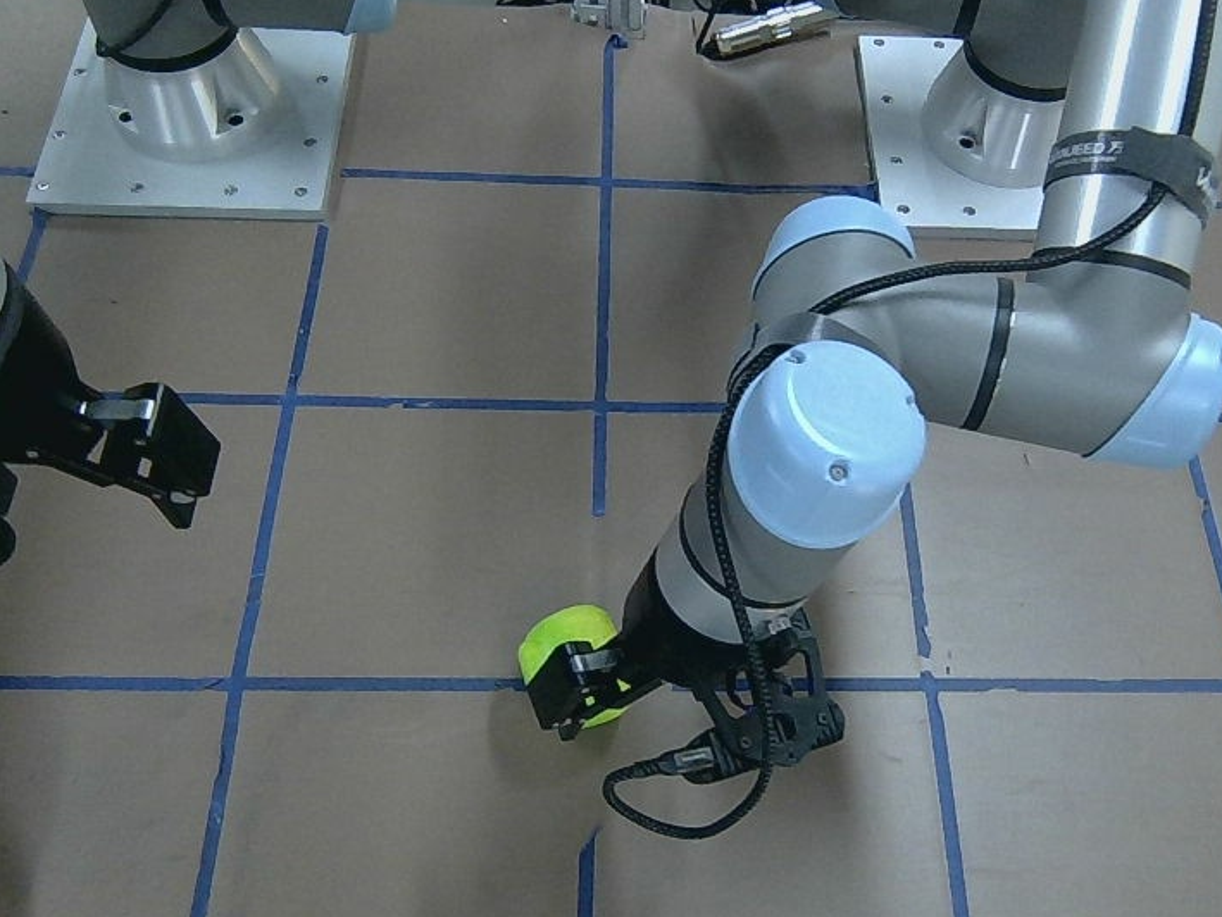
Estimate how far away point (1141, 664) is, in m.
0.879
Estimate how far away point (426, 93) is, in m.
1.143
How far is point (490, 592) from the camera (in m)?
0.889
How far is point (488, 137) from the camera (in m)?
1.113
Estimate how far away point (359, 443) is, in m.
0.945
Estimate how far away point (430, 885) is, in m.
0.779
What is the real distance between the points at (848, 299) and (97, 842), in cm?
60.5
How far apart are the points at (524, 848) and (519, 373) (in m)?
0.388
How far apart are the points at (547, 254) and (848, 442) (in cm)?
62.8
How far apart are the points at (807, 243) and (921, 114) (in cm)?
62.5
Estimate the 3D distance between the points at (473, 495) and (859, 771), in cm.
35.8
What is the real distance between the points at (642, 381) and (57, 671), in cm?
47.9
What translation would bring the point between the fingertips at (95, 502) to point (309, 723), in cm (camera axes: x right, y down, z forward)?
3.6, 15.2, 22.5
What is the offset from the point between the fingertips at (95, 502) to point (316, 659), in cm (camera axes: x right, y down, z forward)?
3.3, 11.1, 25.1
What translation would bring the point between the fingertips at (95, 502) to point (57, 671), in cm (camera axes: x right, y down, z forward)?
-14.1, 11.7, 23.1
